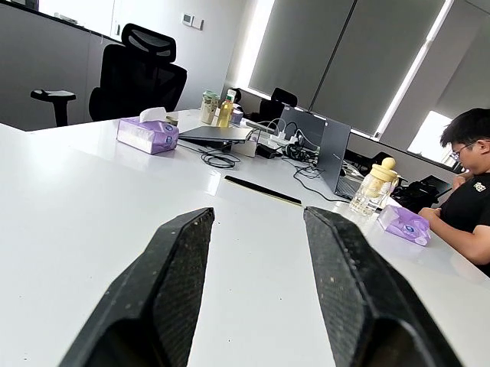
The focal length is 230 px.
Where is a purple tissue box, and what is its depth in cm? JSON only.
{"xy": [151, 137], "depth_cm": 55.1}
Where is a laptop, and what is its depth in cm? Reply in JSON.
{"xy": [334, 137], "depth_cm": 88.1}
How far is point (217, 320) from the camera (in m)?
0.238
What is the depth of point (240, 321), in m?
0.246
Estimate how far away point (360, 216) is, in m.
0.703
